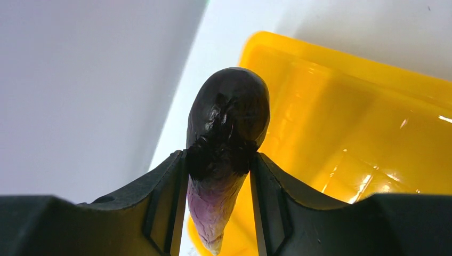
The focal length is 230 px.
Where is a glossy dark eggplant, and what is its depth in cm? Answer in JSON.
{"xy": [229, 112], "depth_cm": 11.1}
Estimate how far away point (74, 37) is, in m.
0.312
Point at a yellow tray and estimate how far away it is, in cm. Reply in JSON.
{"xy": [341, 106], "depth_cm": 20.9}
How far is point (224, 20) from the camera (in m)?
0.334
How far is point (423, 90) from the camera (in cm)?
13.0
